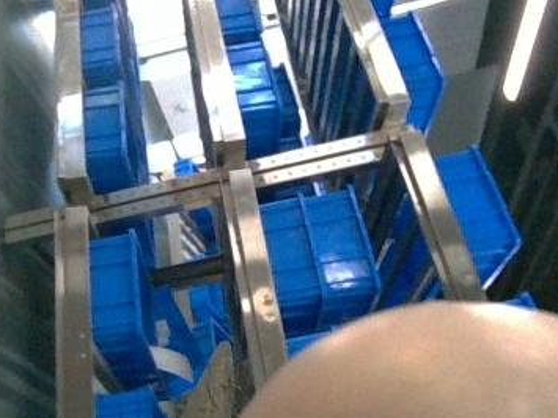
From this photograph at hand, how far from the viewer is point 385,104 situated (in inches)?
83.12

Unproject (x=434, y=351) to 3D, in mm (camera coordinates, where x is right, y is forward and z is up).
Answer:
(20, 82, -18)

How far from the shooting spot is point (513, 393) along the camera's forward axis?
2.99 inches

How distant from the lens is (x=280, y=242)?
192.5 cm

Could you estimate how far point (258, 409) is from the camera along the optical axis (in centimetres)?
8.9

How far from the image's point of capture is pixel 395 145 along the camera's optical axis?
2060 millimetres

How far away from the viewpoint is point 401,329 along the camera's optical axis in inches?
3.38

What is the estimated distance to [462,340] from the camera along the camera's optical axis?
0.082 metres

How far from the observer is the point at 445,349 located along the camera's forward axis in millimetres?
82

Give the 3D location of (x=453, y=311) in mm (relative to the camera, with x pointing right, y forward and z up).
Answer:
(23, 88, -14)

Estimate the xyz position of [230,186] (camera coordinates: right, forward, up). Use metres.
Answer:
(-0.161, 2.034, 0.072)

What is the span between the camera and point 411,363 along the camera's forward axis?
81 millimetres

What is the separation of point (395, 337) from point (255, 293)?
1709 millimetres
